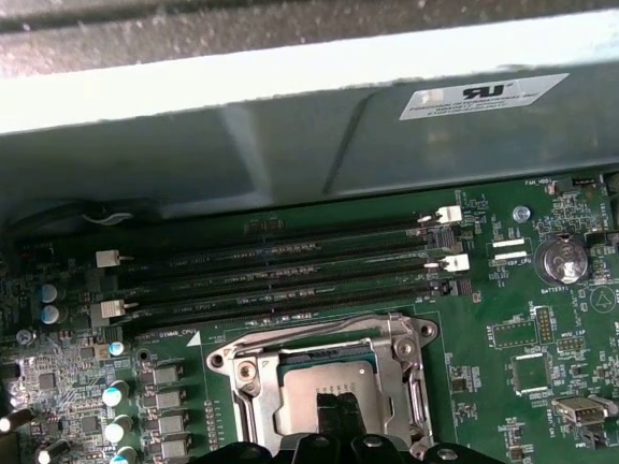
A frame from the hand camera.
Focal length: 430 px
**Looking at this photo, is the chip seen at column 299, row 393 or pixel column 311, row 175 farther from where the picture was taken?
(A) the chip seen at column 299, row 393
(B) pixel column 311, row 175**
A

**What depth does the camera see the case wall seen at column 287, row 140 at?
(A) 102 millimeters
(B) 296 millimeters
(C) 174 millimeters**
A

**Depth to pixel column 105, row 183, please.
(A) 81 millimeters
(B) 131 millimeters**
B

